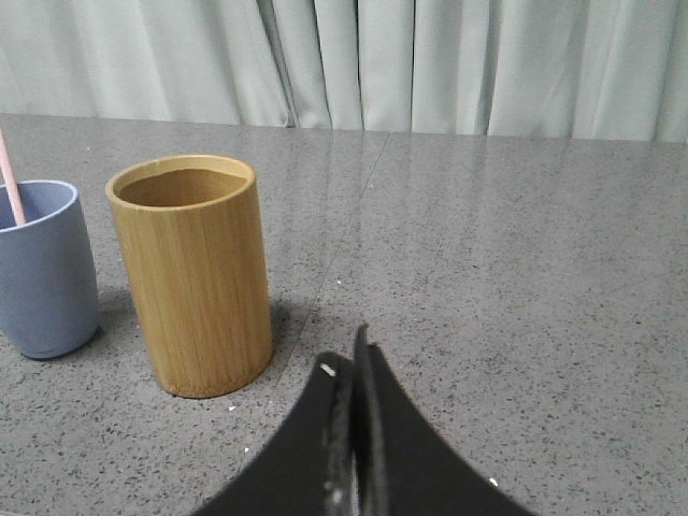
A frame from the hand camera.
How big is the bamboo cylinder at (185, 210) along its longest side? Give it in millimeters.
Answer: About 151 mm.
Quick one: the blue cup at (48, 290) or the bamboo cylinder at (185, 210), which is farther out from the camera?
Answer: It's the blue cup.
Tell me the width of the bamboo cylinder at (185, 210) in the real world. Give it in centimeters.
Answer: That'd be about 8 cm.
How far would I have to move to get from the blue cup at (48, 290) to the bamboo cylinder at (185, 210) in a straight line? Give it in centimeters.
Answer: ~13 cm
